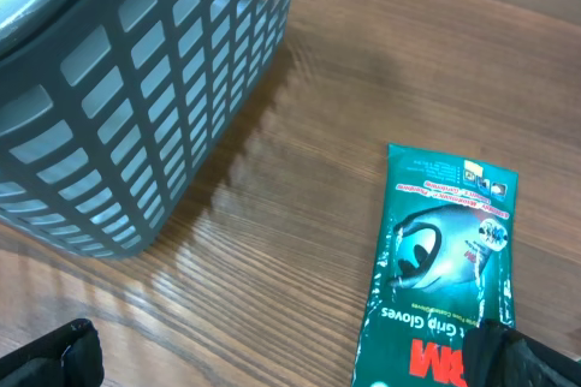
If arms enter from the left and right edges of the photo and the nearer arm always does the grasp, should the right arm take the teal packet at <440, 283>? Yes.
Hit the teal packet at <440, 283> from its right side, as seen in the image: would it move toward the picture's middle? Yes.
